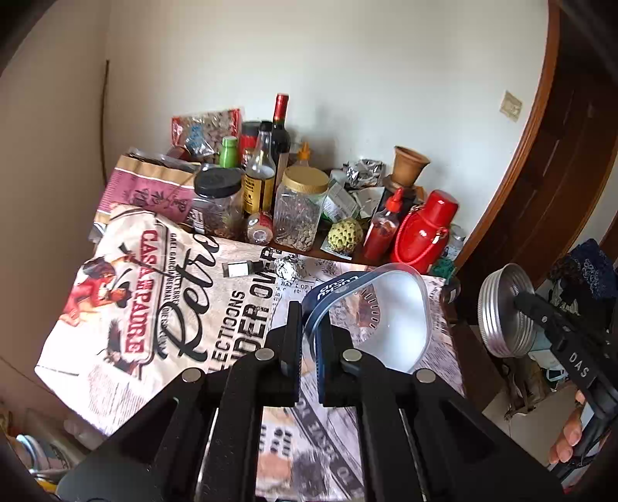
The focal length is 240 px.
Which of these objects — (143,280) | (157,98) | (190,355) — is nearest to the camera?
(190,355)

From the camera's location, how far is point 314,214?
1.501 feet

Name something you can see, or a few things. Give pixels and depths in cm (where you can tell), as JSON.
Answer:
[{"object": "sauce bottle", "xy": [382, 228], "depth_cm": 48.3}, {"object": "small dark-capped bottle", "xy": [241, 268], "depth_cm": 41.7}, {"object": "empty blue plastic cup", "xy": [371, 313]}, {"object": "custard apple", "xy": [345, 234], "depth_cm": 48.9}, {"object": "crumpled foil ball", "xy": [290, 267], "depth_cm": 41.0}, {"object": "red flask", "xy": [425, 232], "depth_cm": 42.1}]

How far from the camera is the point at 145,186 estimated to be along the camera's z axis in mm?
446

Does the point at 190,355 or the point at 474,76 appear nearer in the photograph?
the point at 190,355

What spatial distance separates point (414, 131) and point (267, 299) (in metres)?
0.62

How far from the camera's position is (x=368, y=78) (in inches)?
20.26

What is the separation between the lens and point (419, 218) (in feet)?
1.42

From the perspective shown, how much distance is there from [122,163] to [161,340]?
0.44 meters

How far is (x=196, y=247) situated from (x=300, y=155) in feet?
1.09

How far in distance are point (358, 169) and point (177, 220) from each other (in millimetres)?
503

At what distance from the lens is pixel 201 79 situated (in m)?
0.52

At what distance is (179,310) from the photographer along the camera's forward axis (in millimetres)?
347

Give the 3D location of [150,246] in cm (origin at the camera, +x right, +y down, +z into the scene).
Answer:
(-30.9, -0.5, 38.7)

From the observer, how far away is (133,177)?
0.43 m

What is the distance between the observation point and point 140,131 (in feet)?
2.01

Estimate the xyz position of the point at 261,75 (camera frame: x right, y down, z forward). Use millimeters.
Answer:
(-133, -483, 527)

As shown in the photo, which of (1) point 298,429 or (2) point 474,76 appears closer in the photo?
(1) point 298,429
